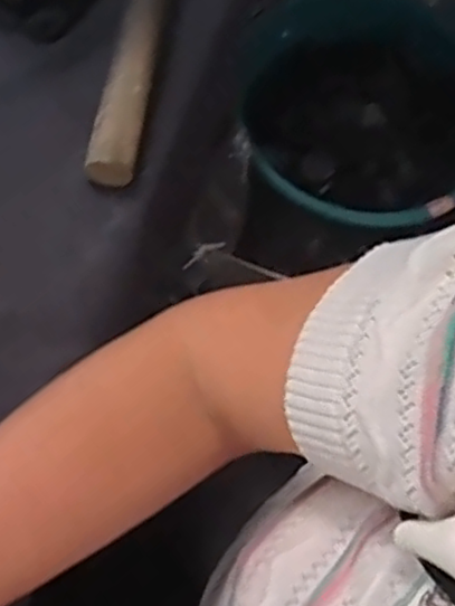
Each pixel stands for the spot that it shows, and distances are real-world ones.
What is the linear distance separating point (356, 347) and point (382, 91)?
0.611m

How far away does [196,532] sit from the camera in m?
0.525

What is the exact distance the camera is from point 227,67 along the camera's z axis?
29.11 inches

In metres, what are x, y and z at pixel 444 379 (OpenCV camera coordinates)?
(0.057, 0.020, 0.213)

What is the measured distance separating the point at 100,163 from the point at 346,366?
255 millimetres

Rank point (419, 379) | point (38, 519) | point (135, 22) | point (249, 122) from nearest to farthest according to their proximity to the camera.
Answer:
point (419, 379) < point (38, 519) < point (135, 22) < point (249, 122)

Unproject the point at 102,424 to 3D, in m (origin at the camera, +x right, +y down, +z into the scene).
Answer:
(-0.050, 0.048, 0.299)

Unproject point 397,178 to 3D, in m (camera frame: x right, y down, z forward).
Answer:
(0.169, -0.127, 0.778)

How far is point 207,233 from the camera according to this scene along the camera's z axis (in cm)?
76.2

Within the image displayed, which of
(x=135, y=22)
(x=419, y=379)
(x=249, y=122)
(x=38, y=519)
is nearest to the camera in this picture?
(x=419, y=379)

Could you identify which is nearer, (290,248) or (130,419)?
(130,419)

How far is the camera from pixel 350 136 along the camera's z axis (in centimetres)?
78.7

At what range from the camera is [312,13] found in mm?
793

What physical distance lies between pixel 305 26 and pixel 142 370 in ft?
1.934

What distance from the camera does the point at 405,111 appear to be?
2.587ft

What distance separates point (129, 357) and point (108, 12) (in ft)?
1.048

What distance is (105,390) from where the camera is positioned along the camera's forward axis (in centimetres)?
30.3

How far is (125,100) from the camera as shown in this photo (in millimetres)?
461

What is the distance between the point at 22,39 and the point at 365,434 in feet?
1.379

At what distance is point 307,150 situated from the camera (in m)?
0.767

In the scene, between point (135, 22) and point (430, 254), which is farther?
point (135, 22)

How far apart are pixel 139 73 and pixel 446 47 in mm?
444

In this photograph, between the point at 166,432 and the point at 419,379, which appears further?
the point at 166,432
